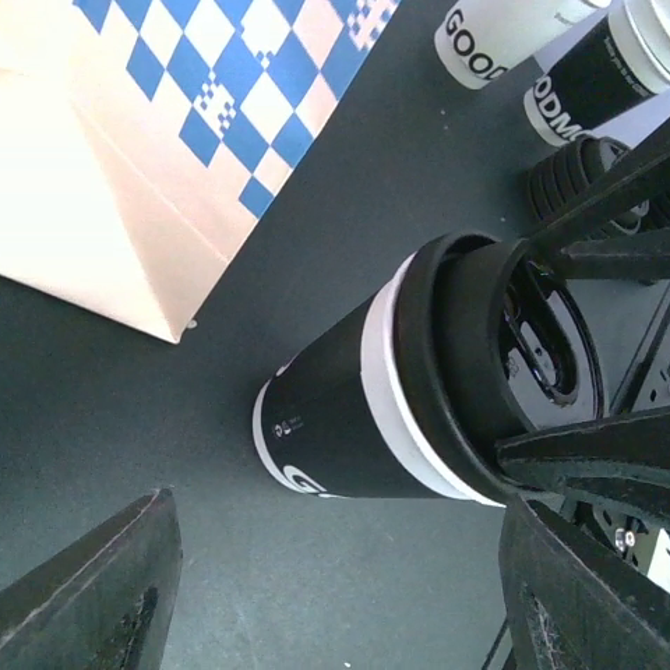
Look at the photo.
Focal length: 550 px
Estimate how far the white cup seen at (490, 25) sits to the left or right of the gripper tips. In centimetres, please. right by 10.9 cm
What vertical offset, in the gripper frame, lies between the white cup seen at (490, 25) and the gripper's approach axis in centimetres? up by 10.8 cm
